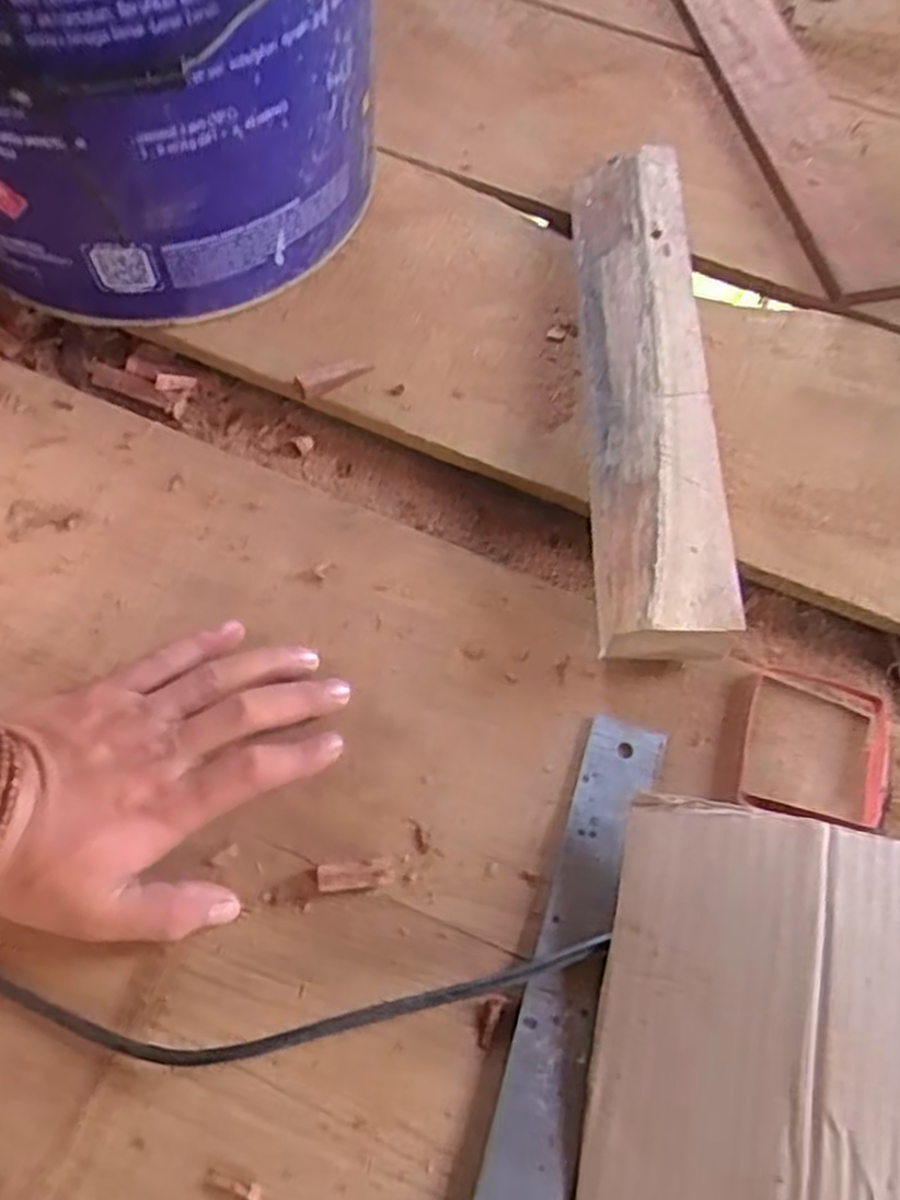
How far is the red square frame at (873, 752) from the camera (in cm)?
40.5
